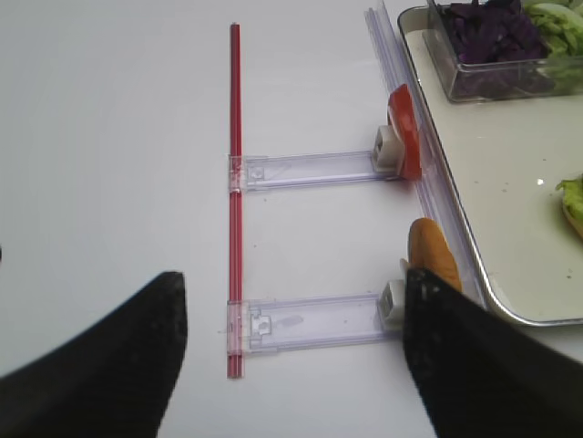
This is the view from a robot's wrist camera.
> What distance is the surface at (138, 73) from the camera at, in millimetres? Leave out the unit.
487
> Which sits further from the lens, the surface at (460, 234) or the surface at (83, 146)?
surface at (83, 146)
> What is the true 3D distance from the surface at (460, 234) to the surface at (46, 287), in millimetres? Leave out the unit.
333
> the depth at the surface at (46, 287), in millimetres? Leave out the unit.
353
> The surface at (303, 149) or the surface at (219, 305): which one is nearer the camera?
surface at (219, 305)
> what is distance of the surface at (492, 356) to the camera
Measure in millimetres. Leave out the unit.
75
